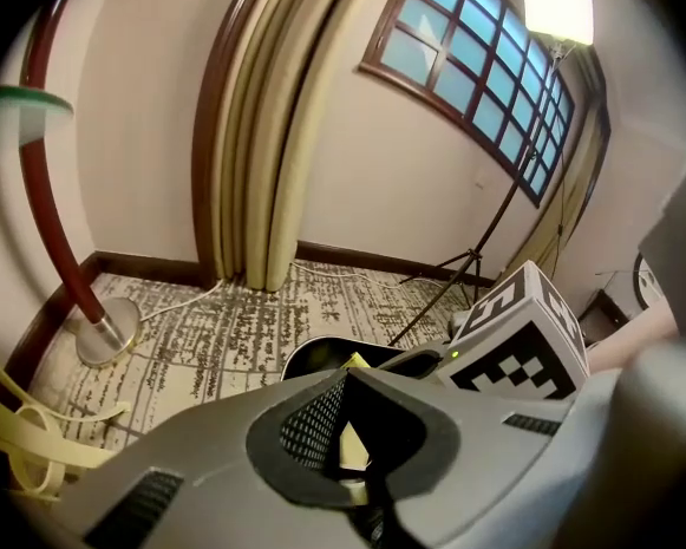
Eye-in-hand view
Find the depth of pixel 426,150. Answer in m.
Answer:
0.715 m
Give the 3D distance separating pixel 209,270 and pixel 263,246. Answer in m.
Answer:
0.240 m
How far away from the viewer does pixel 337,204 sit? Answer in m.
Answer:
0.816 m
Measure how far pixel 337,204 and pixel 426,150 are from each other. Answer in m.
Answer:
0.517 m
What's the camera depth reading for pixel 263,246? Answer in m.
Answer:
0.572 m
